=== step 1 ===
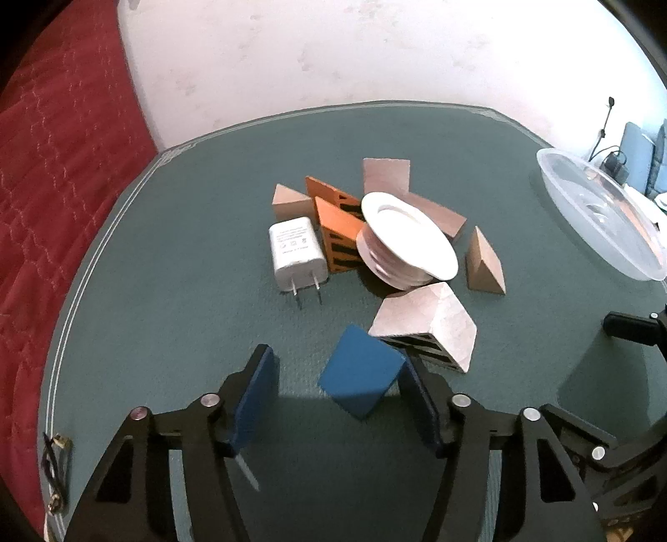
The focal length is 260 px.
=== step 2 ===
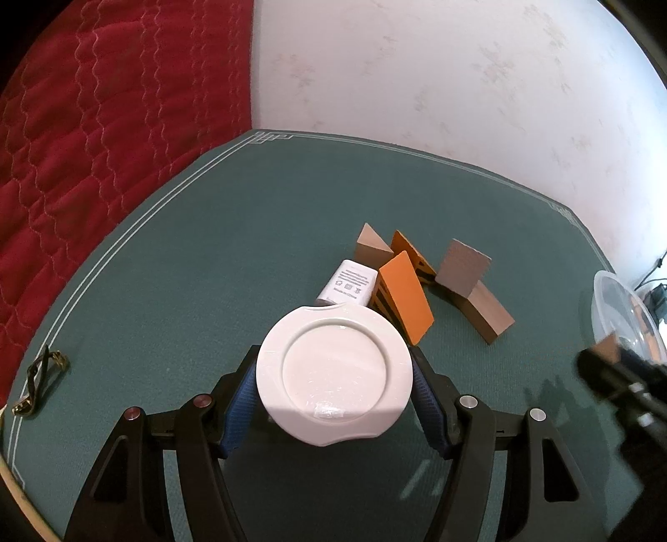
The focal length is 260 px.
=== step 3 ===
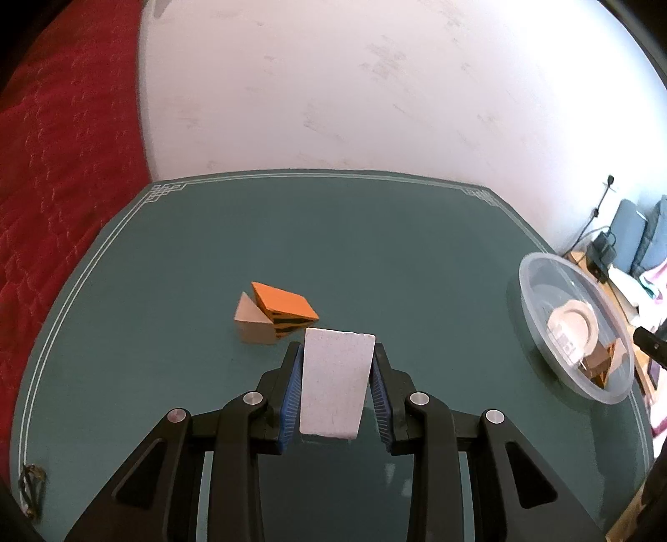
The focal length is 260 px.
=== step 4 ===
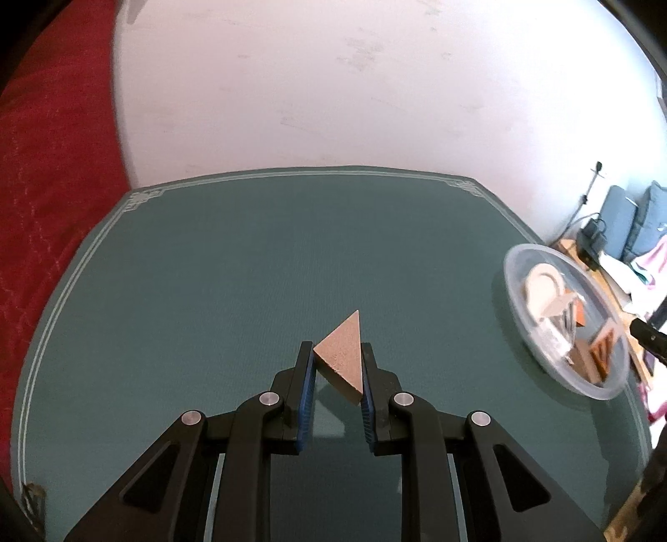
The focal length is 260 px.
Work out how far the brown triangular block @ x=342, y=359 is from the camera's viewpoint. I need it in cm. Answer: 10 cm
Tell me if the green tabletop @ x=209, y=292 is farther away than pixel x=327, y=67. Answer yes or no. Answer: No
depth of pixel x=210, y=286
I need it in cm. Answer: 23 cm
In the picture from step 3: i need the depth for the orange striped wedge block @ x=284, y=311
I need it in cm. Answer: 18 cm
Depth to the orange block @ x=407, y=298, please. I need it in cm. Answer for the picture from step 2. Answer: 16 cm
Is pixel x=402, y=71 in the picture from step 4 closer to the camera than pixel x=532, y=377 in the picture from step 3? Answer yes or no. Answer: No
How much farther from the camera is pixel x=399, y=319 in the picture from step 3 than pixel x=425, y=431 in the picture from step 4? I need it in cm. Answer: 15 cm
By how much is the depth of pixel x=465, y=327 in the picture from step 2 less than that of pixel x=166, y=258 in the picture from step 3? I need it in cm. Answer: 8 cm
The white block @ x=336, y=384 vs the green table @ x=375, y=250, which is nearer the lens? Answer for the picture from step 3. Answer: The white block
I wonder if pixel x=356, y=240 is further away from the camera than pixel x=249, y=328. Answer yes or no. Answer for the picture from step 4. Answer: Yes
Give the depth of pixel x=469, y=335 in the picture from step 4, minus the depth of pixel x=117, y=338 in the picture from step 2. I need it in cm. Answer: 7 cm
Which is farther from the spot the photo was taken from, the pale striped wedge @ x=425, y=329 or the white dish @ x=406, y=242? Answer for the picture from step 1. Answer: The white dish
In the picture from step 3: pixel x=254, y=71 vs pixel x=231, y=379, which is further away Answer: Pixel x=254, y=71
